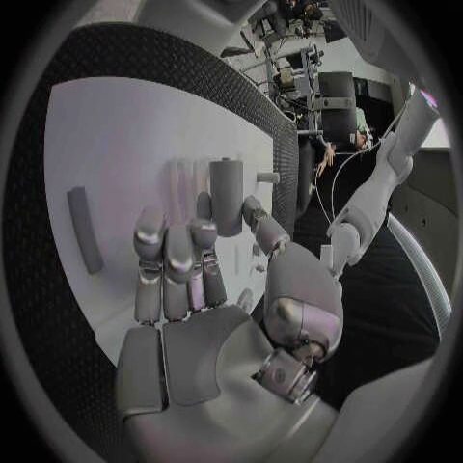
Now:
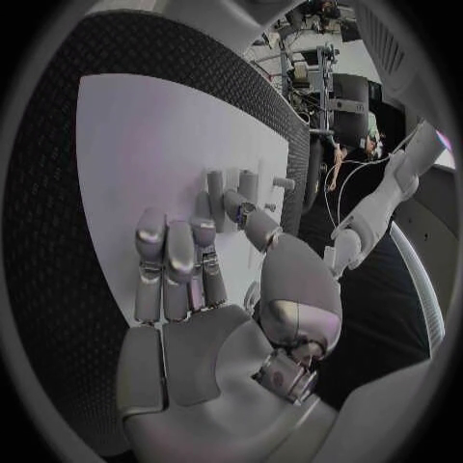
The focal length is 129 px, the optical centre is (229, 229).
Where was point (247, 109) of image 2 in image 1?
[222, 102]
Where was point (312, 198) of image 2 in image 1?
[306, 200]
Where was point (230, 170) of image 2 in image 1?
[204, 162]
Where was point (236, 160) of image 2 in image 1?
[212, 153]
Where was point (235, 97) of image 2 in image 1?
[208, 91]
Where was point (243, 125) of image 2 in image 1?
[218, 118]
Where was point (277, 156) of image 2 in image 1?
[261, 152]
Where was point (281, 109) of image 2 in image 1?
[262, 105]
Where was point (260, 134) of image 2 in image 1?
[239, 128]
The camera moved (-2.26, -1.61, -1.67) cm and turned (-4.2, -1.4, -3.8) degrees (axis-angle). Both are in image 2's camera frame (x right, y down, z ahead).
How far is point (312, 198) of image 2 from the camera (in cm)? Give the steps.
Match in image 1: (306, 200)
Lens distortion: too large to triangulate
Estimated depth ≈ 117.5 cm
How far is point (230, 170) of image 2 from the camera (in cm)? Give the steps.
Match in image 1: (204, 162)
Lens distortion: too large to triangulate
Estimated depth ≈ 15.8 cm
